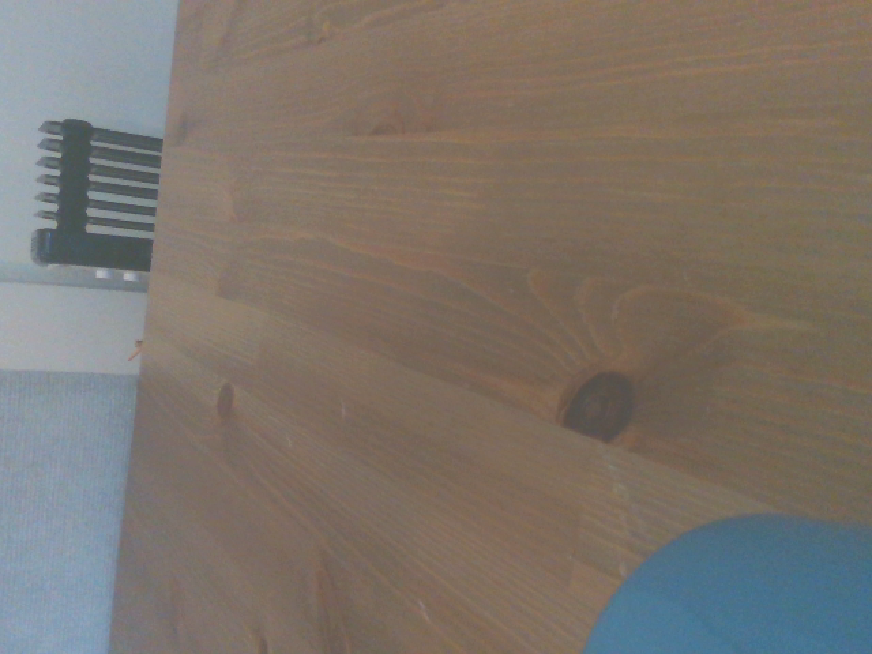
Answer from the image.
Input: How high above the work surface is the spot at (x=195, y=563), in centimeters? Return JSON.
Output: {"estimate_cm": 0.0}
